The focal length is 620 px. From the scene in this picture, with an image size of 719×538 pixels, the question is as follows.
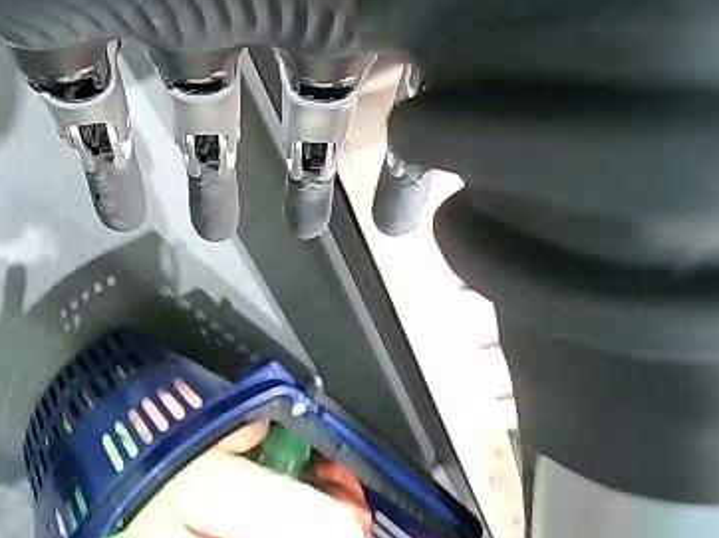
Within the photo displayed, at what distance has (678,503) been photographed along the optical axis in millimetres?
81

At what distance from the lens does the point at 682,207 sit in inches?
2.38

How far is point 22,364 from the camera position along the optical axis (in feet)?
2.150

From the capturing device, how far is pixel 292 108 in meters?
0.152

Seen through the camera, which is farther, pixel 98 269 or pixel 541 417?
pixel 98 269

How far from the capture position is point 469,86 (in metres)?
0.068

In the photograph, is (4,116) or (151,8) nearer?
(151,8)

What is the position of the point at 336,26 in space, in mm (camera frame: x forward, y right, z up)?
(82, -3, 29)

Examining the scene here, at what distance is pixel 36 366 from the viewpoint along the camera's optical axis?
66.7cm

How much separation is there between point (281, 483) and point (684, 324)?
21.16 inches

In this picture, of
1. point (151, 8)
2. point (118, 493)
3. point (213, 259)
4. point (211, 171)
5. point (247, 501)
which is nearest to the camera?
point (151, 8)

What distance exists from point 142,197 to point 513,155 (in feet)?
0.411

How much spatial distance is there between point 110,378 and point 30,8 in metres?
0.511

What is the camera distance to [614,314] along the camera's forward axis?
2.69 inches

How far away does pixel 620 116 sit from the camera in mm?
58

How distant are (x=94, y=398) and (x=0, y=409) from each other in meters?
0.214

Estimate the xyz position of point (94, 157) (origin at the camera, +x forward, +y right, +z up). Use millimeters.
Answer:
(146, -62, 26)

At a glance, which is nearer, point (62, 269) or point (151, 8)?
point (151, 8)

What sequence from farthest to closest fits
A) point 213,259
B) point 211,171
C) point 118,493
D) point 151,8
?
1. point 213,259
2. point 118,493
3. point 211,171
4. point 151,8

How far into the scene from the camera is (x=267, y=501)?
544 millimetres

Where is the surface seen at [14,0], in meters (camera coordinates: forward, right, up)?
(0.084, -0.046, 0.035)

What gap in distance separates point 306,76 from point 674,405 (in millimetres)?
101
